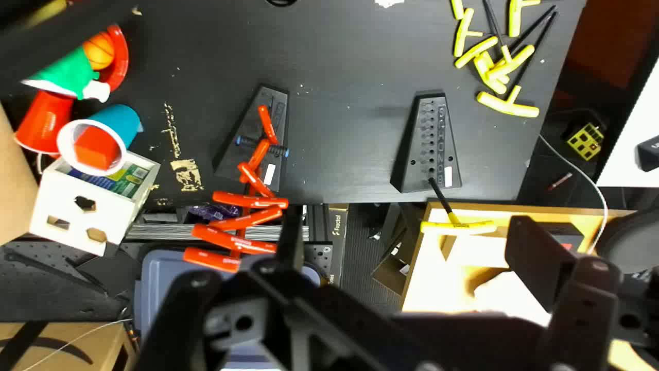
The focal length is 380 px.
- is the camera less than 100 cm away from the surface at column 208, row 217
Format: JSON
- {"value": true}
- Work out which of the surface at column 235, row 331 and the surface at column 546, row 63 is closer to the camera. Format: JSON
- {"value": "surface at column 235, row 331"}
- Give me the range from the camera to the surface at column 620, row 276. (Unit: centimetres) Format: JSON
- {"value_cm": 11.1}
- Depth estimate for the surface at column 219, row 174, please. (Unit: centimetres) Format: JSON
- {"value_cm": 77.0}
- Does the gap between the lens and the surface at column 372, row 137 exceed 50 cm? Format: JSON
- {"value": true}
- From this vantage point, how far off is the surface at column 511, row 36 (centimetres)? Format: JSON
- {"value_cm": 66.8}
